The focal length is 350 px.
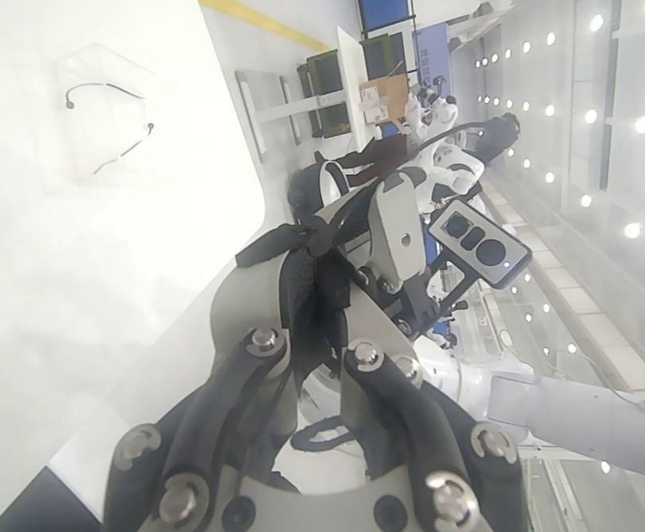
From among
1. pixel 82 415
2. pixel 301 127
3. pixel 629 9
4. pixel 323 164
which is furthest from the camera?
pixel 629 9

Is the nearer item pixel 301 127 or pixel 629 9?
pixel 301 127

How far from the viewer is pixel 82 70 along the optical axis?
0.29 m

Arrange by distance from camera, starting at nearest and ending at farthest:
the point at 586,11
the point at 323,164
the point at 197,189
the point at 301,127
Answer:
the point at 197,189 < the point at 323,164 < the point at 301,127 < the point at 586,11

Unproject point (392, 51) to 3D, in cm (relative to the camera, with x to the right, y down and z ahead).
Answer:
(51.1, -158.3, 258.3)

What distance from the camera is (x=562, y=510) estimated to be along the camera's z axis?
4.59 m

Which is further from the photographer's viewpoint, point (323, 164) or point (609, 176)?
point (609, 176)

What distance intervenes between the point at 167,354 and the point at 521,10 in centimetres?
787.7

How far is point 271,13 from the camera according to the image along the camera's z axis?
2.36 metres

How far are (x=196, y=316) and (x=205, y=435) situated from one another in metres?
1.40

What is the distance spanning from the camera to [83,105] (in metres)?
0.29

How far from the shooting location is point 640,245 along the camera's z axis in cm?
474.2

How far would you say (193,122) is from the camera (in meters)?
0.42

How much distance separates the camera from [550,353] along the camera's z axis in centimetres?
541.0

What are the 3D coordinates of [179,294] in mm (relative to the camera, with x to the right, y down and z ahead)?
(-150, 30, 370)

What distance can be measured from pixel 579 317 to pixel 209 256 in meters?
6.35

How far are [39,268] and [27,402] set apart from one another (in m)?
0.09

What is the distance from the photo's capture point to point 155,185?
0.35 meters

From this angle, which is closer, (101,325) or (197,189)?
(101,325)

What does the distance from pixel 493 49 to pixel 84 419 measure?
7932 mm

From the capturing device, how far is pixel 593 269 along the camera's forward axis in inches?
214.66

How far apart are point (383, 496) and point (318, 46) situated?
154.31 inches

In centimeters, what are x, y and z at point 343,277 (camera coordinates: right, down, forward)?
(0.8, 0.4, 13.0)
